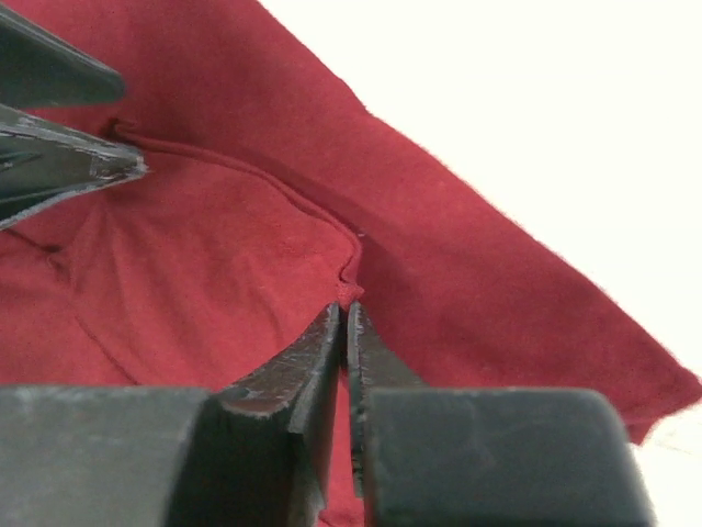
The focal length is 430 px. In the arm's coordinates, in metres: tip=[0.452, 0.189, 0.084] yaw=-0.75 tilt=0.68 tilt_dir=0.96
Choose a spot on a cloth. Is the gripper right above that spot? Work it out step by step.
Cloth: at (173, 277)
Where the gripper would land: (363, 274)
Offset right in the picture: about -0.094 m
Offset up in the picture: about -0.003 m
Picture right, in the arm's axes = (cos(yaw), sin(yaw)) = (cos(-0.75), sin(-0.75)) = (0.732, -0.682)
Picture up, in the arm's axes = (-sin(yaw), cos(yaw)) = (0.682, 0.732)
Move = offset right * picture right + offset up * picture up = -0.094 * (0.732, -0.682) + (-0.003) * (0.682, 0.732) = (-0.071, 0.062) m
Goal = tip + move = (0.452, 0.189) + (-0.071, 0.062) = (0.381, 0.251) m
Distance to move = sqrt((-0.071)^2 + 0.062^2) = 0.094 m
Lined up (within 0.02 m)? 0.094 >= 0.02, so no
